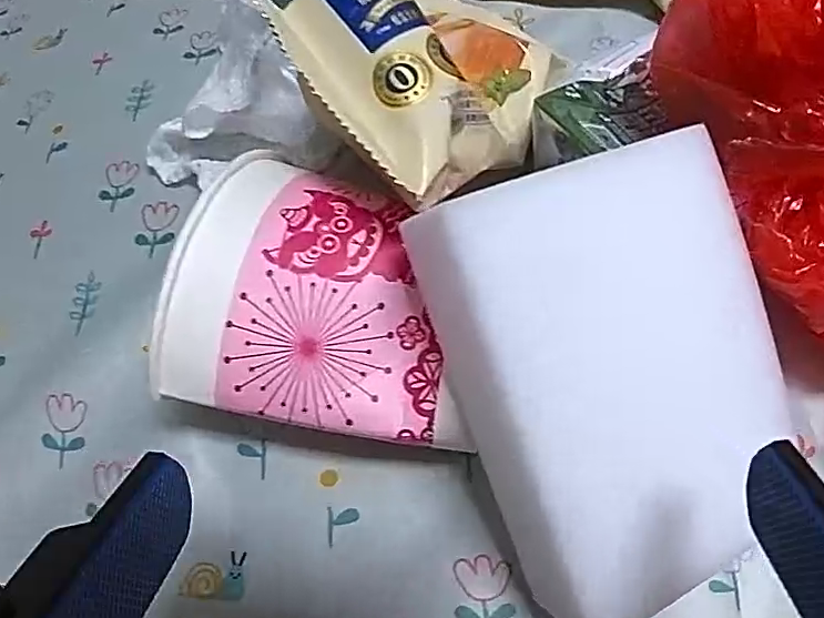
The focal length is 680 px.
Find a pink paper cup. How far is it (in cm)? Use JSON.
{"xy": [291, 304], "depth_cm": 15.9}
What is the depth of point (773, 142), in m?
0.169
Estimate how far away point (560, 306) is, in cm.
13.1
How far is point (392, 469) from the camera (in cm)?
17.9
